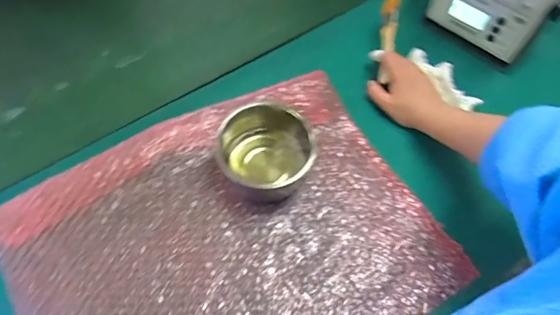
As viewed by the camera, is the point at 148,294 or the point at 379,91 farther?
the point at 379,91

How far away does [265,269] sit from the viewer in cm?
51.4

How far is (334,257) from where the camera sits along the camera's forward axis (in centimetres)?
52.4

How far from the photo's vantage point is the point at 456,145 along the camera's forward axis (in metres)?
0.61

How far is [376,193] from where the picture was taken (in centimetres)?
57.0

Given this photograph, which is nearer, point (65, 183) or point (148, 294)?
point (148, 294)

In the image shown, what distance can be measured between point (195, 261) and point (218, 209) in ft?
0.24

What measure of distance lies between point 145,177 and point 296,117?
0.22 metres

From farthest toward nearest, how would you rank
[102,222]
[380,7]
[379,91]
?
[380,7] → [379,91] → [102,222]

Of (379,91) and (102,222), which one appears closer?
(102,222)

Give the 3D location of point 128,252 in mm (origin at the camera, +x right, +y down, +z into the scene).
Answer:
(-189, 119, 521)

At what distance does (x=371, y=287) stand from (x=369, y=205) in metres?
0.11

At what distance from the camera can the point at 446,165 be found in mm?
626

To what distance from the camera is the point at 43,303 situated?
47.4 centimetres

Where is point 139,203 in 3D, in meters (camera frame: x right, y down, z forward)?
(-0.185, 0.061, 0.549)

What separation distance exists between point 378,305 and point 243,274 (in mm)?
162

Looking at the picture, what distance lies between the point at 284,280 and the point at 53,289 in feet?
0.89

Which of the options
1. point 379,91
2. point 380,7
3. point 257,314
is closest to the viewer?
point 257,314

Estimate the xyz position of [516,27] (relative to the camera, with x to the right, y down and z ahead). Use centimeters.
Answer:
(36.1, -20.0, 65.6)

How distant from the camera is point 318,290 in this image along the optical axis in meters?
0.50

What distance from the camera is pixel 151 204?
0.55m

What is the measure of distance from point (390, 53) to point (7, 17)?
0.74 metres

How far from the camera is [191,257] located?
51.8 centimetres
